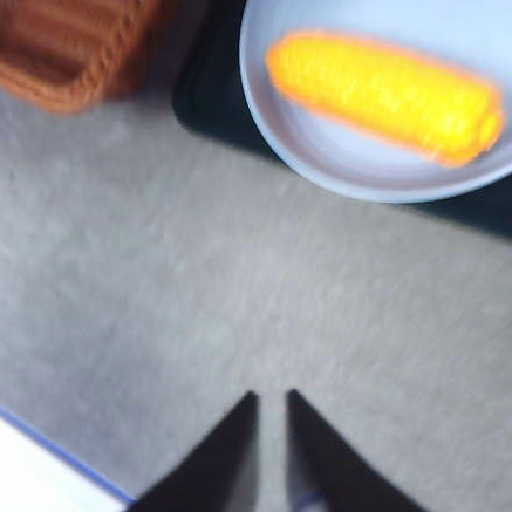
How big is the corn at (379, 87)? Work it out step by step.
Physical size ≈ 13.0 cm
Edges: (274, 45), (498, 135)
Size in the image = sqrt((498 - 274)^2 + (135 - 45)^2) = 241 px
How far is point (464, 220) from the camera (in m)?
0.28
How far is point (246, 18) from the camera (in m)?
0.31
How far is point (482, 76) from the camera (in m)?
0.29
